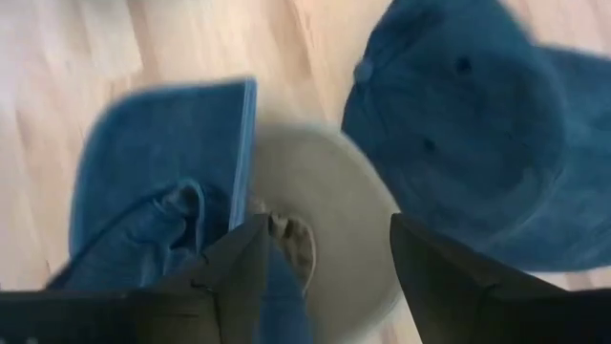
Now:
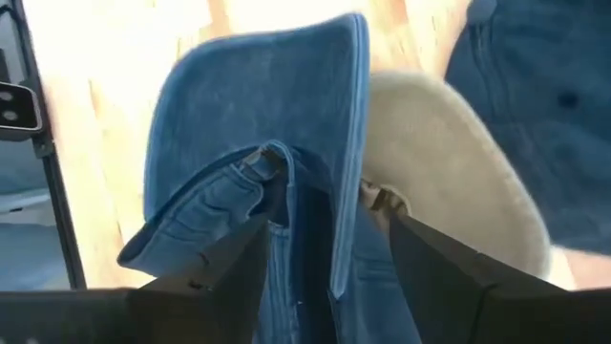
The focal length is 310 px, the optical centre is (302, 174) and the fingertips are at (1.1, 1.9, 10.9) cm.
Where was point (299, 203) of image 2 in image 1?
[207, 235]
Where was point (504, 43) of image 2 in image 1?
[382, 99]
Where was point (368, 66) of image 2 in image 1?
[255, 124]
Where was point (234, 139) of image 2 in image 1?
[158, 178]
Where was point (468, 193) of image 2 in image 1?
[359, 221]
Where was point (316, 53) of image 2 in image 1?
[227, 105]
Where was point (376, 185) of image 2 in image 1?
[285, 216]
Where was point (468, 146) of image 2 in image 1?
[359, 182]
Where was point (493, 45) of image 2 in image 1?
[375, 100]
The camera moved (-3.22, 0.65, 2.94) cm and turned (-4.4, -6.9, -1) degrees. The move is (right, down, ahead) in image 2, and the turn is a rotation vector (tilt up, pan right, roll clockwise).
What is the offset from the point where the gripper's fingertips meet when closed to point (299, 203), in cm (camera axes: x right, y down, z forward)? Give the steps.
Match in image 1: (207, 235)
Lens distortion: small
With the camera's turn undone = (207, 235) rotated by (4.4, 6.9, 1) degrees = (247, 208)
Disparity in x = 247 - 299 = -52 px
Pixels from centre = 247 - 302 = -55 px
Depth = (focal length × move right - pixels from centre × move ahead) / disparity = (310 × (-3.22) - (-55) × 2.94) / (-52) = (-998.2 - (-161.7)) / (-52) = -836.5 / (-52) = 16.1 cm
Right of the camera = (x - centre x) × depth / focal length = (299 - 302) × 16.1 / 310 = -0.2 cm
Down from the camera = (y - centre y) × depth / focal length = (203 - 174) × 16.1 / 310 = 1.5 cm
From the fingertips = (right, down, depth) - fingertips = (-0.2, 1.5, 16.1) - (1.1, 1.9, 10.9) = (-1.3, -0.4, 5.2) cm
Between the fingers? no
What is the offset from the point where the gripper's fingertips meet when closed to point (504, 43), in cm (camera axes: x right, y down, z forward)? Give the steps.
Match in image 1: (382, 99)
Lens distortion: small
With the camera's turn undone = (382, 99) rotated by (4.4, 6.9, 1) degrees = (427, 71)
Disparity in x = 427 - 504 = -77 px
Pixels from centre = 427 - 302 = 125 px
Depth = (focal length × move right - pixels from centre × move ahead) / disparity = (310 × (-3.22) - 125 × 2.94) / (-77) = (-998.2 - 367.5) / (-77) = -1365.7 / (-77) = 17.7 cm
Right of the camera ≈ 11.7 cm
Down from the camera ≈ -7.6 cm
From the fingertips = (right, down, depth) - fingertips = (11.7, -7.6, 17.7) - (1.1, 1.9, 10.9) = (10.6, -9.5, 6.8) cm
Between the fingers? no
